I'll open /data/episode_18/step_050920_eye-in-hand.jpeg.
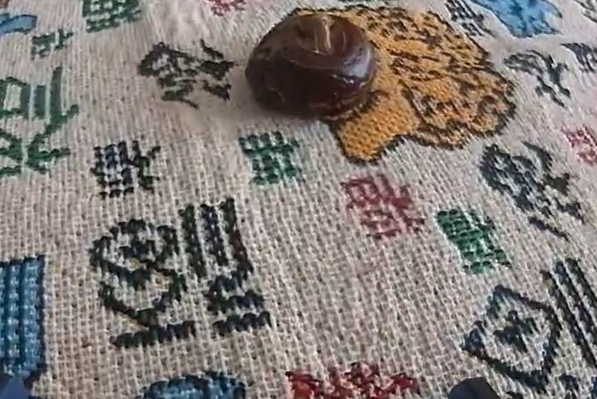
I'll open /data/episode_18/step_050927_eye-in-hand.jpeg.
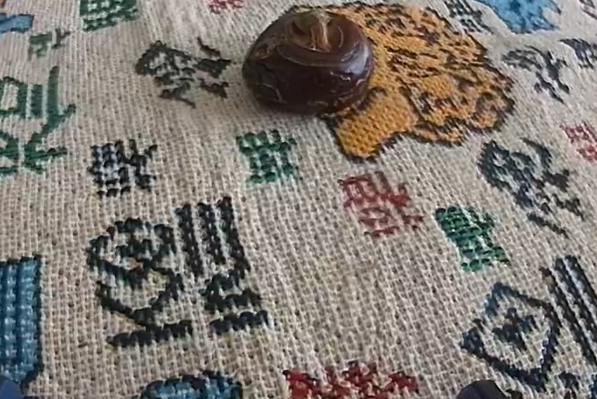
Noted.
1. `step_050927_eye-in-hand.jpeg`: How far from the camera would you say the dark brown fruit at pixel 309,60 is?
The dark brown fruit at pixel 309,60 appears at a camera distance of 153 mm.
